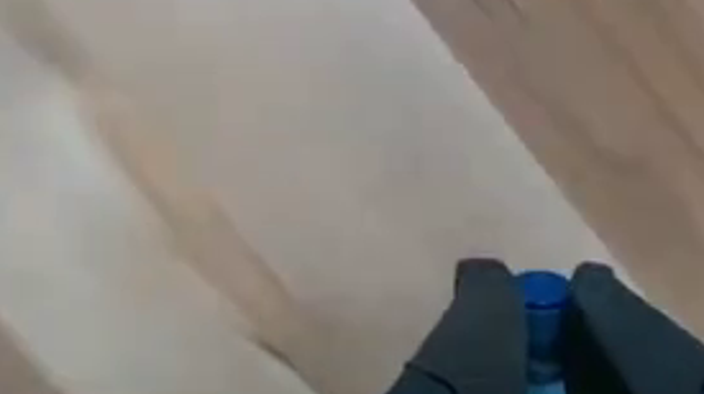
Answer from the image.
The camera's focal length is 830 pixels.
### Report the depth value at the point at (190,124). (Unit: mm)
132 mm

### What is the distance between the camera and the point at (172,234)? (Unit: mm)
138 mm

### Where along the depth axis is the counter at (157,1), counting from the camera? (Unit: mm)
127 mm

### Depth estimate for the blue crayon at (538,303), please. (Unit: mm)
91 mm

### Distance, the counter at (157,1) to the point at (439,1)? (Unit: mm)
42 mm

